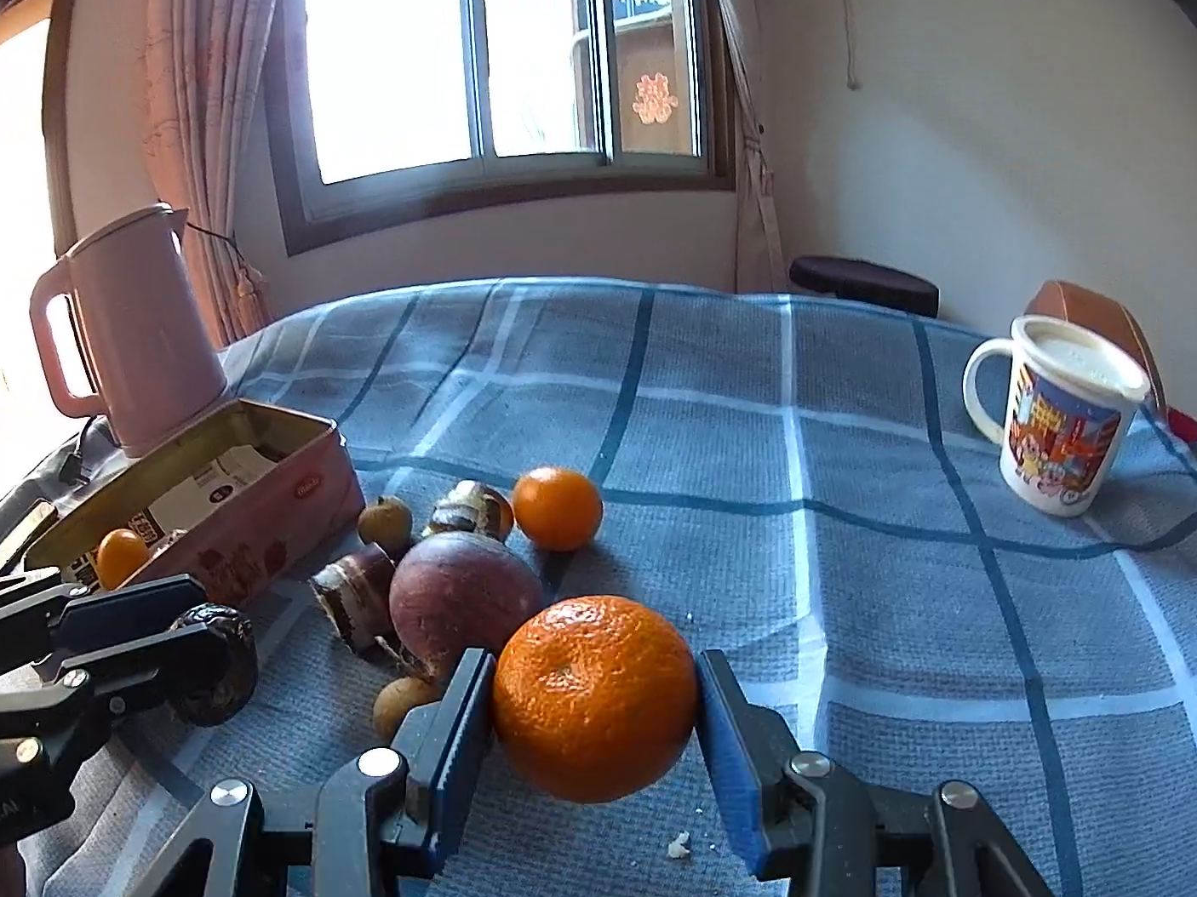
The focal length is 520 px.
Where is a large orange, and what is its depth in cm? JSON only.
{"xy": [595, 683], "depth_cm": 9.7}
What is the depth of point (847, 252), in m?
1.911
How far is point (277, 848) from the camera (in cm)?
6.0
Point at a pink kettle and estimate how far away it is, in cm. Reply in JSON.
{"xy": [160, 364], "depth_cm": 34.0}
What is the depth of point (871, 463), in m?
0.265
